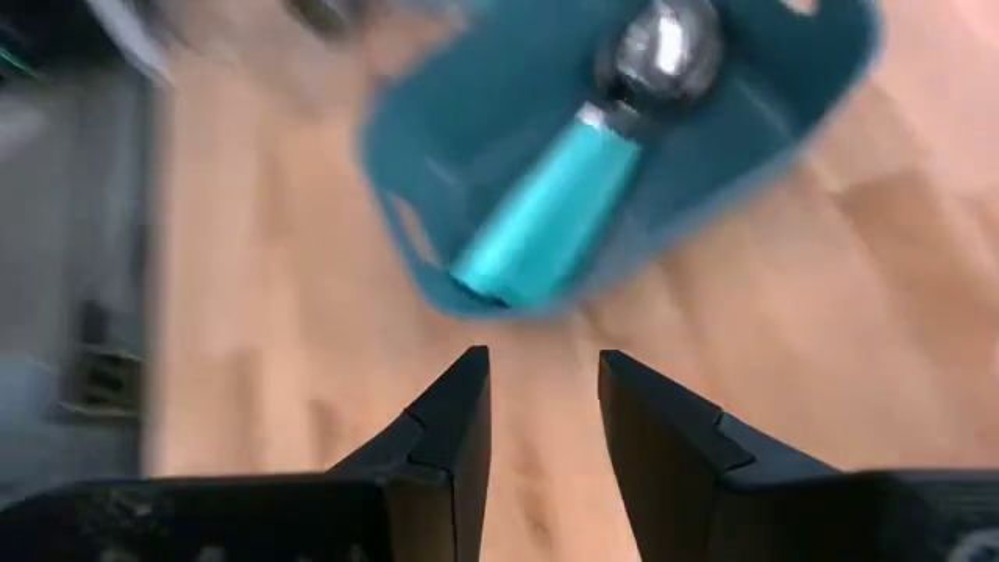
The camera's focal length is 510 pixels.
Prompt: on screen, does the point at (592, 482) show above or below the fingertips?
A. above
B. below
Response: B

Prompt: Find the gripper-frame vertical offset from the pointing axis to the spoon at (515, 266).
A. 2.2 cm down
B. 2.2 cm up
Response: A

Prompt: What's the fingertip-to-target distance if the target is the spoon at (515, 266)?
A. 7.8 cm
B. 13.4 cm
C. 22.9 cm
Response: B

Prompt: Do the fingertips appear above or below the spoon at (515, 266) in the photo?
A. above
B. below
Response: B

